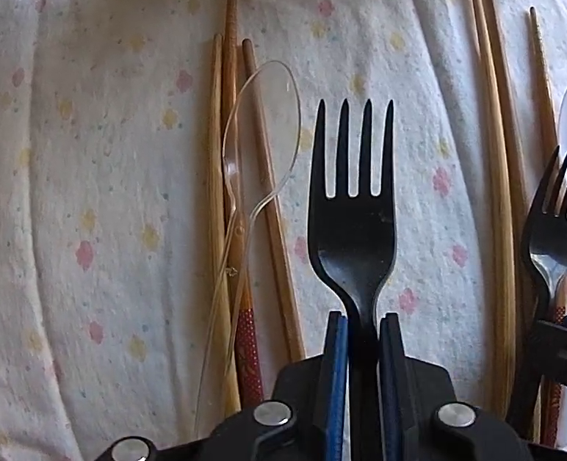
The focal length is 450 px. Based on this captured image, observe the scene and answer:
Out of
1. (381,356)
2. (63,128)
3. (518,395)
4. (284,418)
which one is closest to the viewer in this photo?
(284,418)

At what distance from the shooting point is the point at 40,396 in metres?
0.162

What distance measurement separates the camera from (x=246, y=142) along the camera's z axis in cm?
17.3

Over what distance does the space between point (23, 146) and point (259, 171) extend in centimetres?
10.8

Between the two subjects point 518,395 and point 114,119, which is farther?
point 114,119

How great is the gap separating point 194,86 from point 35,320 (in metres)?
0.117

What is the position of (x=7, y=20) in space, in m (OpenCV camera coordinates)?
(-0.147, -0.103, 0.182)

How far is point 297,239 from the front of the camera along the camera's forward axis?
170 millimetres

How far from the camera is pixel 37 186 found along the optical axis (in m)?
0.172

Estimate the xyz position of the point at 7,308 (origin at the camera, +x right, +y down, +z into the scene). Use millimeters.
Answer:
(-120, 33, 166)

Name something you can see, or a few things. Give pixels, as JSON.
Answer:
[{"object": "clear spoon", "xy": [261, 133]}]

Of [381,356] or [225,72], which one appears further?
[225,72]

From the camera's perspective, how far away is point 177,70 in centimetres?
17.8

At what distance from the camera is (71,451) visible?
159 millimetres

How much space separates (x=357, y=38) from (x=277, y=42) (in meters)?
0.034

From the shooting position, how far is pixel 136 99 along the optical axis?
0.176 metres

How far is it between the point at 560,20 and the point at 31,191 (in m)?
0.266

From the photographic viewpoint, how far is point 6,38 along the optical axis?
181mm
